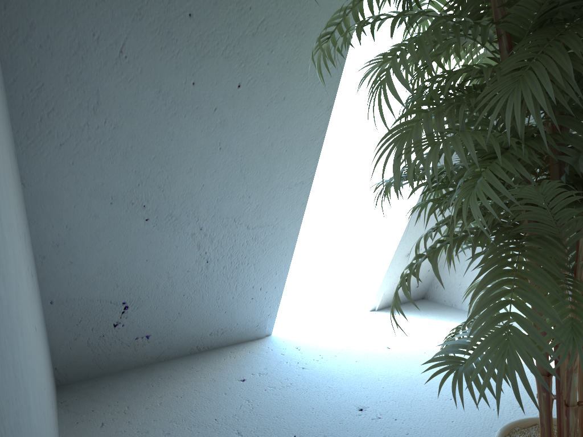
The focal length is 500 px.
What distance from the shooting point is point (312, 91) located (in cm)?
189

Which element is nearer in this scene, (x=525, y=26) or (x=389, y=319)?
(x=525, y=26)

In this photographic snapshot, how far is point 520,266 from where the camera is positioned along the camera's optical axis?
120 centimetres

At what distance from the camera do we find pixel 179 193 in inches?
76.7

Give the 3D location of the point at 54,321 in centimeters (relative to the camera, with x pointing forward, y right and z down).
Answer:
(211, -99, 43)

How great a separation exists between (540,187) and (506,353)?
29cm

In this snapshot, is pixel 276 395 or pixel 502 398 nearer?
pixel 502 398

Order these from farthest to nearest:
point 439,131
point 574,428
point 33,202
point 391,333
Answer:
point 391,333
point 33,202
point 574,428
point 439,131

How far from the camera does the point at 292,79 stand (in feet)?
5.97

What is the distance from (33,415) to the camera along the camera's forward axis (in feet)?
3.09

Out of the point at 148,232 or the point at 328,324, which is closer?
the point at 148,232

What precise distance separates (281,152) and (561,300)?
1.32 m

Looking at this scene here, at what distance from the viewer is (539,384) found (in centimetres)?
110

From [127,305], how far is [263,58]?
4.05 ft

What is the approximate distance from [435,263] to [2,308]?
815 millimetres

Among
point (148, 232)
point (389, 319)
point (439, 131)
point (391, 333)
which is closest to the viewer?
point (439, 131)

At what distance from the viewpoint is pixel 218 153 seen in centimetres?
190

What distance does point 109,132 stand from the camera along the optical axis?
5.46 ft

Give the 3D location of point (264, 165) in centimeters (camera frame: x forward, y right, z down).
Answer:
(203, -11, -21)

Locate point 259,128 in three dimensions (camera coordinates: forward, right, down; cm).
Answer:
(190, -12, -34)

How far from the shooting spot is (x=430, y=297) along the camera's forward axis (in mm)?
3278

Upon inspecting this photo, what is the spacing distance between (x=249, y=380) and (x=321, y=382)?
13.2 inches

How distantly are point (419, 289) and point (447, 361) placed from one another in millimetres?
2245
